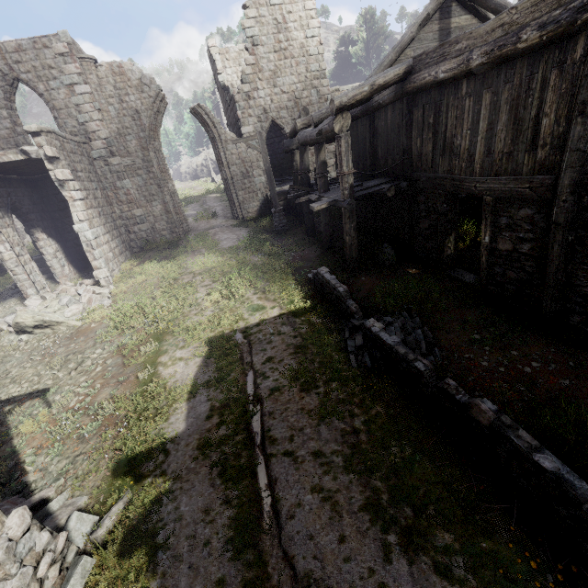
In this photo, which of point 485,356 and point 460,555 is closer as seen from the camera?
point 460,555

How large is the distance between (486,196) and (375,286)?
353 cm

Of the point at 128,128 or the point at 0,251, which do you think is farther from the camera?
the point at 128,128

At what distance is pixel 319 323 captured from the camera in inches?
301

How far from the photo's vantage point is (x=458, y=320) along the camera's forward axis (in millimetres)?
6766

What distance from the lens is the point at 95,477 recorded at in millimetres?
5047

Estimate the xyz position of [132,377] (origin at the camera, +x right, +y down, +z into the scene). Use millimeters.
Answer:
(-4004, 2065, 7301)

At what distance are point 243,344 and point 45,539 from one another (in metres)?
4.55

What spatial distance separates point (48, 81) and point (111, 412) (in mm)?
17374

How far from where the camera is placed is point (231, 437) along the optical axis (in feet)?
16.4

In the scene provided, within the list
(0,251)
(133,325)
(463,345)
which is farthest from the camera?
(0,251)

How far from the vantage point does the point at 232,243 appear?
15.2m

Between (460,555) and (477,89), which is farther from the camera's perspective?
(477,89)

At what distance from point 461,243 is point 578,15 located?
6.32 m

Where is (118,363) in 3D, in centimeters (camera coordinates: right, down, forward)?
(-477, 188, 797)

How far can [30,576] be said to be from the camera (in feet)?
10.8

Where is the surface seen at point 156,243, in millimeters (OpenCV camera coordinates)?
(-8409, -3122, 18000)

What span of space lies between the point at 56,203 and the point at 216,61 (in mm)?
13618

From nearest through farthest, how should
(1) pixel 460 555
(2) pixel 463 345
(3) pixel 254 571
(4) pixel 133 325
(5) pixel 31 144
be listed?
1. (1) pixel 460 555
2. (3) pixel 254 571
3. (2) pixel 463 345
4. (4) pixel 133 325
5. (5) pixel 31 144

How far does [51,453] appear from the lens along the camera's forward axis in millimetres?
5613

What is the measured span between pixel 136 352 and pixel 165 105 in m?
15.2

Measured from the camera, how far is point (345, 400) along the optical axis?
5.27m

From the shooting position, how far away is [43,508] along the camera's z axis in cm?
449
